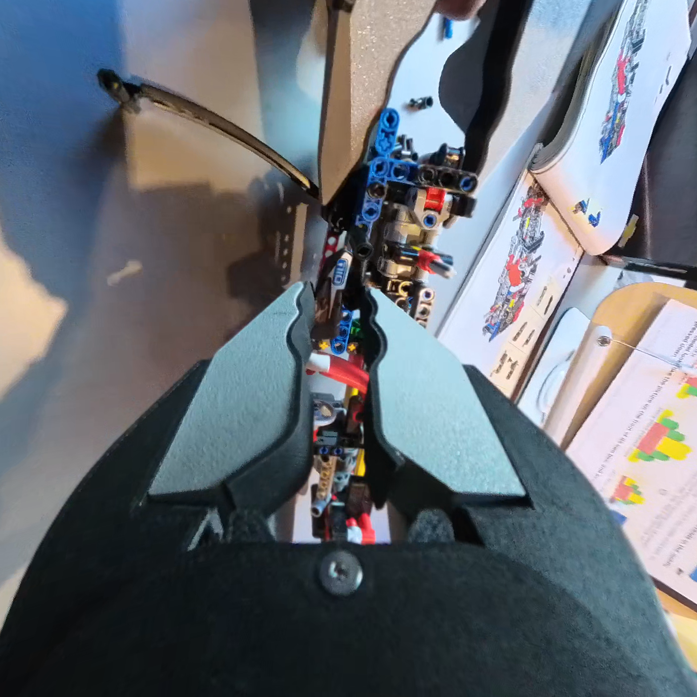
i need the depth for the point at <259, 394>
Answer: 8.5 cm.
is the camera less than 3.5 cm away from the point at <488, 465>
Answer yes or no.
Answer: No.
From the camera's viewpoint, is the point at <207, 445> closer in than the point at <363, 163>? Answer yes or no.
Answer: Yes.
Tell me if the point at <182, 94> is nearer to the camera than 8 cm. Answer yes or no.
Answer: No.
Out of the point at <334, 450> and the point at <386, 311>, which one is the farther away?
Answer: The point at <334, 450>.
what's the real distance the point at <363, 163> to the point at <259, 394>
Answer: 10.3 cm.
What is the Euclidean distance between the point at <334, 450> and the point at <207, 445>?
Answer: 12.1 cm.
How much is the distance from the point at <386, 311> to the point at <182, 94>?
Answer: 14.3 cm.
